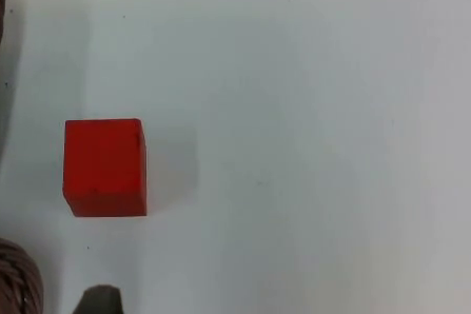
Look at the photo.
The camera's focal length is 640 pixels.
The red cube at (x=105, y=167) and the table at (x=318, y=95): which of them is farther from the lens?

The table, it's more distant.

